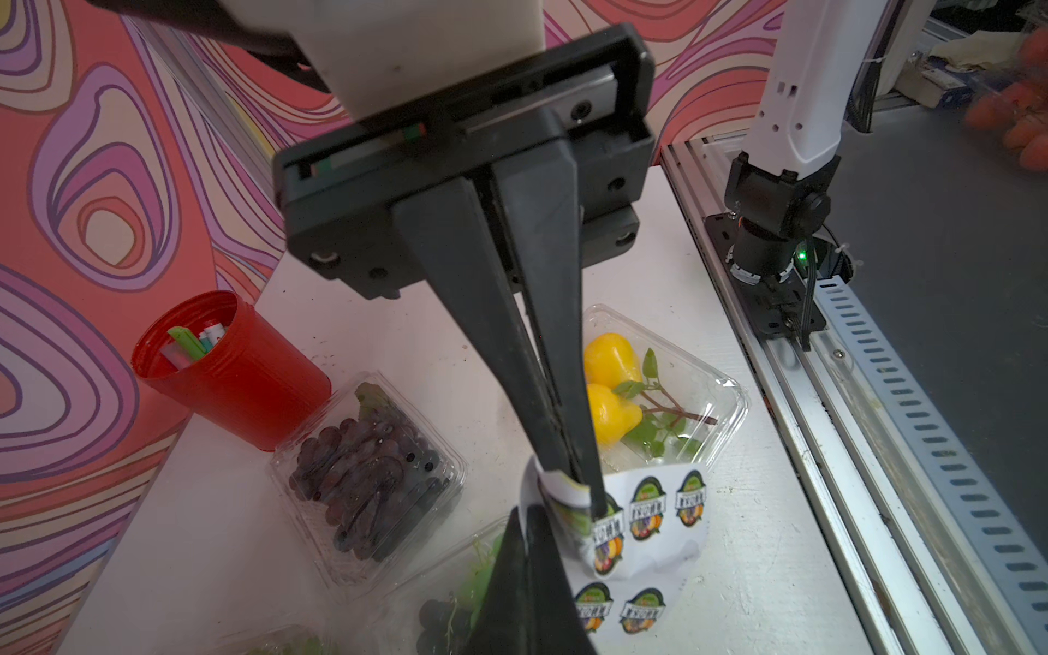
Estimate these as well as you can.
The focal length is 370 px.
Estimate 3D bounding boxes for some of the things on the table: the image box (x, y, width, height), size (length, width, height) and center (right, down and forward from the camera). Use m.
1. clear plastic container: [270, 373, 196, 227]; [0.213, 0.155, 0.072]; [-0.172, 0.133, 0.372] m

